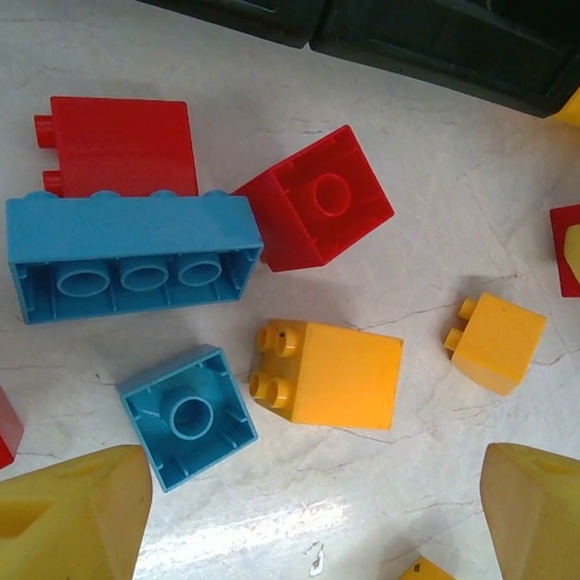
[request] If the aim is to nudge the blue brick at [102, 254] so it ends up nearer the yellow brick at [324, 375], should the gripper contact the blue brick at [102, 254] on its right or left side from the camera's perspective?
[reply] left
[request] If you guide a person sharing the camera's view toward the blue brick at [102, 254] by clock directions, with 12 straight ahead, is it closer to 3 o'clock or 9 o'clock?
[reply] 9 o'clock
